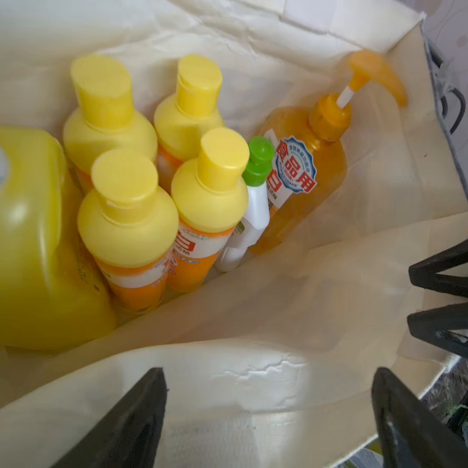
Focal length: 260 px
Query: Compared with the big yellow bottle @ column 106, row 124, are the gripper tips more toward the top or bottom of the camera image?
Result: Bottom
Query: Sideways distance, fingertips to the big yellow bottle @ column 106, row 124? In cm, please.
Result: 9.0 left
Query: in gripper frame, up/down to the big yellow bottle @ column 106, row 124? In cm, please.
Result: 7.3 up
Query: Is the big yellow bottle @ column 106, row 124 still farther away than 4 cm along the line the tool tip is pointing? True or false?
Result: True
